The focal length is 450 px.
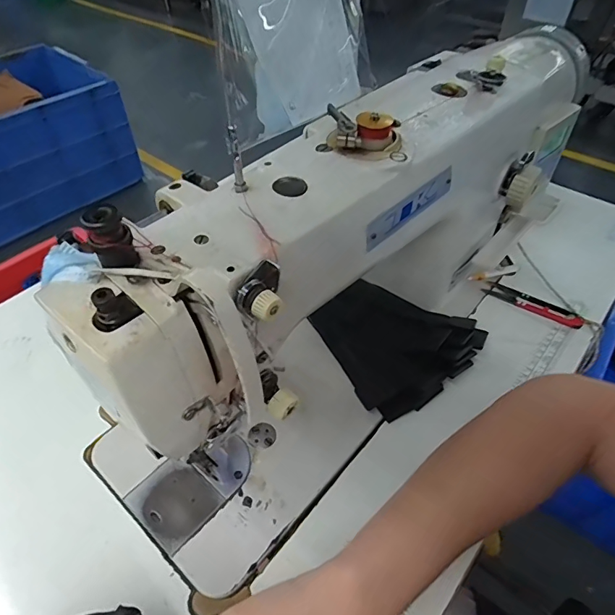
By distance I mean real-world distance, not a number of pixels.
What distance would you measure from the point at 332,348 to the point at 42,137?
1.87 metres

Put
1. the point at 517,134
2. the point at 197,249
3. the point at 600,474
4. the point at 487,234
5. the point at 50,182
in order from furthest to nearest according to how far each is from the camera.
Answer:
the point at 50,182 > the point at 487,234 > the point at 517,134 > the point at 600,474 > the point at 197,249

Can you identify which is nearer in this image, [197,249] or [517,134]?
[197,249]

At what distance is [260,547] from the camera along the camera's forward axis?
0.34 meters

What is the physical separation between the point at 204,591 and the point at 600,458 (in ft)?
0.92

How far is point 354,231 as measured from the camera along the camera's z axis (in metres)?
0.28

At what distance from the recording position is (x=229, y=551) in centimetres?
33.4

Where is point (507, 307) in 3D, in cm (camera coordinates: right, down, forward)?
(22.4, 0.0, 50.1)

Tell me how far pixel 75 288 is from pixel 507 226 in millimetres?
458

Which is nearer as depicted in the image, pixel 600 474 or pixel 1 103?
pixel 600 474

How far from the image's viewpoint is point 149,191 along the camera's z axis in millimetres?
2293

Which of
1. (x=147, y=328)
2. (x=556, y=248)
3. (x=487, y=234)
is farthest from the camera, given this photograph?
(x=556, y=248)

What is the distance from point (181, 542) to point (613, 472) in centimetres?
30.1

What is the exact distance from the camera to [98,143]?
197.1cm

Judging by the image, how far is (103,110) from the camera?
6.304 ft

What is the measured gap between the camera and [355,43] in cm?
68.7

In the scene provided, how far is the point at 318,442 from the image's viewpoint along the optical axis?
15.63 inches

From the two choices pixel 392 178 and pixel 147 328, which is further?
pixel 392 178

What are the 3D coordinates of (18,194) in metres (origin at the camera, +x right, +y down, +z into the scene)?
(-1.190, -0.463, 1.843)

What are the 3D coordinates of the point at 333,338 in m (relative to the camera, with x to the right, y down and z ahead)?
(0.027, 0.033, 0.463)

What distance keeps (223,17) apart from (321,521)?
584 mm

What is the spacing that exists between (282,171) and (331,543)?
27.1 centimetres

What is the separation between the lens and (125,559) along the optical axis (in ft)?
1.08
